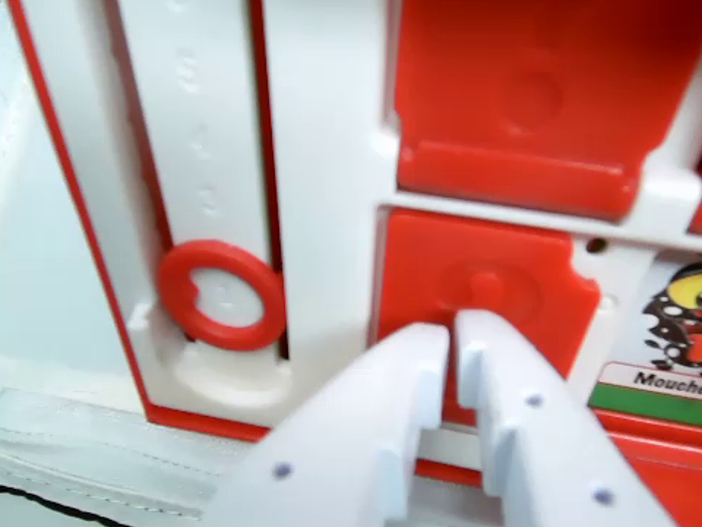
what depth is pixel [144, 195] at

around 72 millimeters

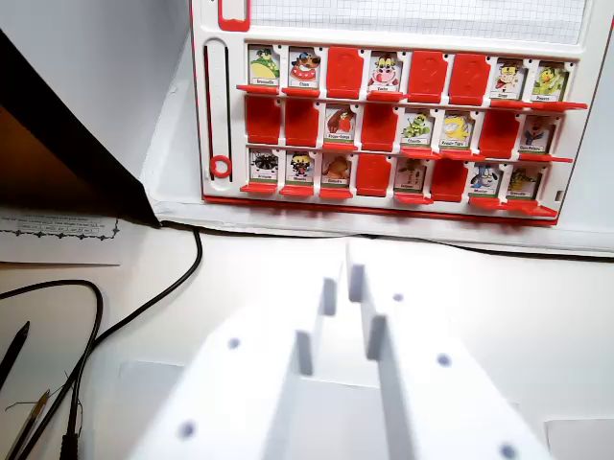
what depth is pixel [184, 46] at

around 405 millimeters

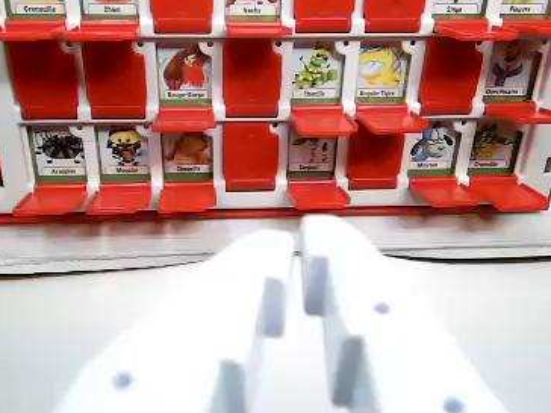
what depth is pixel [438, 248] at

around 296 millimeters

